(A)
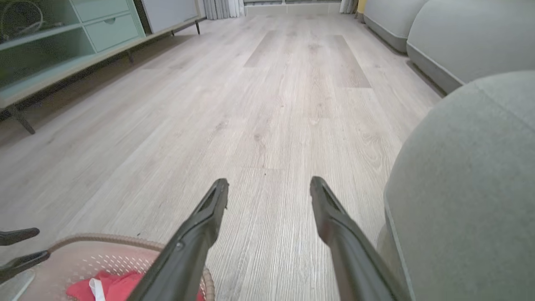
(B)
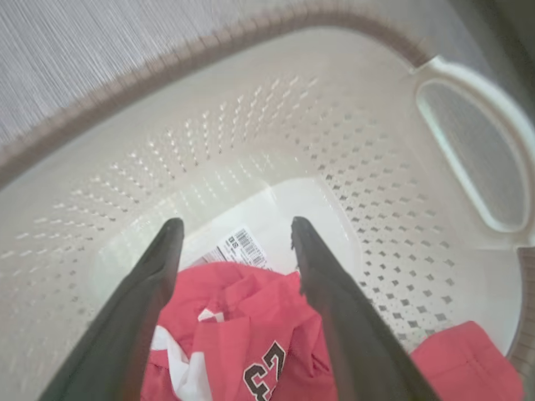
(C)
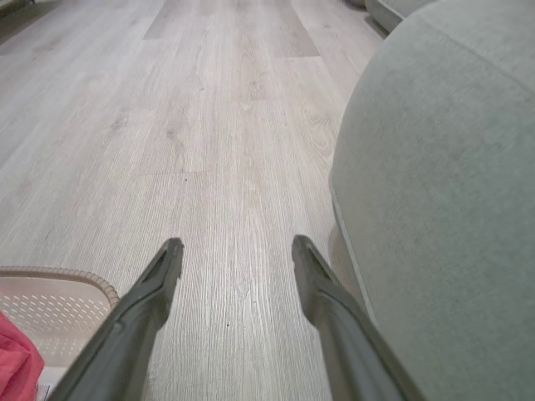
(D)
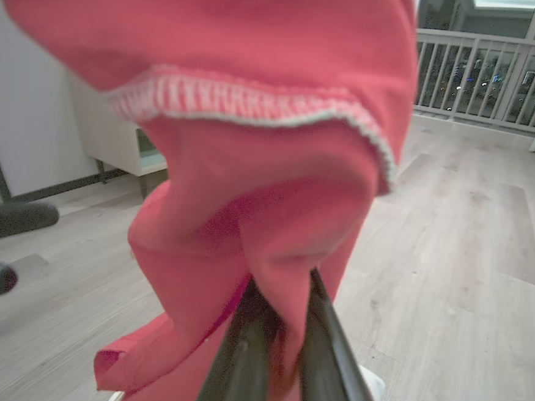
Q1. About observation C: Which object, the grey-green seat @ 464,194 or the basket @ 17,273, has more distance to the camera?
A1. basket

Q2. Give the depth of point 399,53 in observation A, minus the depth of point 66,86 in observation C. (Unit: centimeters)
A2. 52.5

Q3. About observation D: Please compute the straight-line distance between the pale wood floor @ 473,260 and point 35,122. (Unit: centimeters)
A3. 183.8

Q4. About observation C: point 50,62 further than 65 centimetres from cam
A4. yes

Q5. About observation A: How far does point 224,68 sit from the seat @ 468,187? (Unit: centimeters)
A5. 142.3

